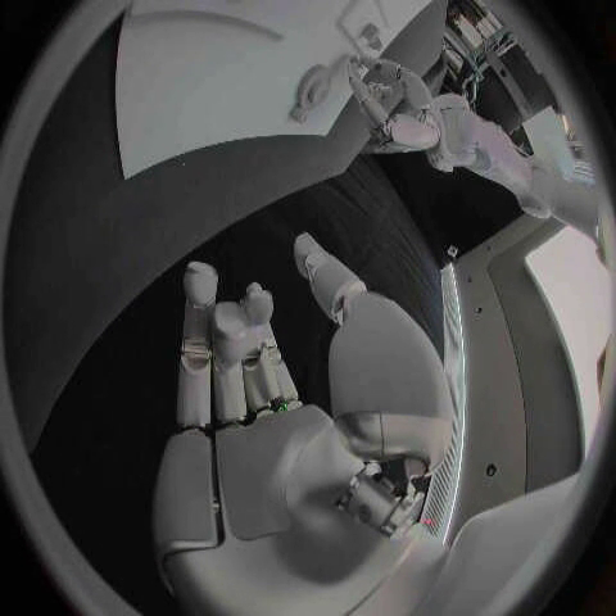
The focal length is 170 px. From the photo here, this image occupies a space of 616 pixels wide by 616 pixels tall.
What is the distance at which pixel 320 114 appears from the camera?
0.24m

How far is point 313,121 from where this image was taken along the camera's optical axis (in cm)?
24.9

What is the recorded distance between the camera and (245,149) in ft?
0.67

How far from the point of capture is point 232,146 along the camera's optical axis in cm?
18.3

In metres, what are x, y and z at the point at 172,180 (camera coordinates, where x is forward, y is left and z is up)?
(0.143, 0.149, 0.116)

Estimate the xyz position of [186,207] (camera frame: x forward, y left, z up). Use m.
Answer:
(0.194, 0.162, 0.112)

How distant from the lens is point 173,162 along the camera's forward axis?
12.8 cm

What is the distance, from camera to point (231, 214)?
12.12 inches

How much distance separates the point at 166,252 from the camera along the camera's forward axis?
0.21 m

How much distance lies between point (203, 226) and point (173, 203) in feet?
0.29

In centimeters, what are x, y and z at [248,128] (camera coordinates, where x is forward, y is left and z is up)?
(16.8, 7.0, 18.1)

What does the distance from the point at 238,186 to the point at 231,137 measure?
10.0 centimetres

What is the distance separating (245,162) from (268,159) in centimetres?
6.0

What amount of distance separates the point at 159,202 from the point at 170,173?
0.03m

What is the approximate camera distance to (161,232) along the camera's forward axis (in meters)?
0.18

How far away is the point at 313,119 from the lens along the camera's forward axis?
24.6 cm

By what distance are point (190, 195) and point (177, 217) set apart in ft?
0.10
